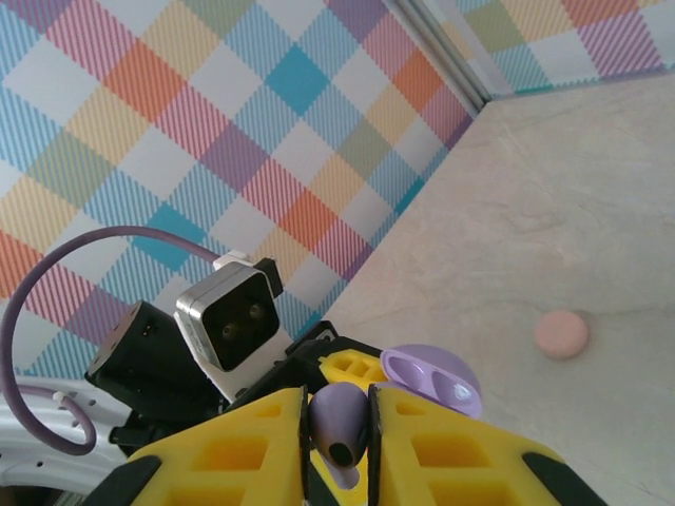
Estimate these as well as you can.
### How far is the case at pixel (x=432, y=382) located from the purple earbud at pixel (x=340, y=416)? Round it.
Approximately 4 inches

### How far is the pale pink disc at pixel (x=560, y=334) located from pixel (x=324, y=192)? Round it.
Approximately 19 inches

### How far is pixel (x=483, y=320) located from pixel (x=41, y=228)? Round it.
Approximately 25 inches

### How far is pixel (x=464, y=464) located from pixel (x=382, y=181)? Round it.
Approximately 31 inches

### How far is pixel (x=195, y=270) located from pixel (x=485, y=224)? Round it.
Approximately 19 inches

### Report the depth value at pixel (x=483, y=320). Round it.
Approximately 20 inches

### Check which of the case at pixel (x=432, y=382) and the pale pink disc at pixel (x=560, y=334) is farther from the camera.
The pale pink disc

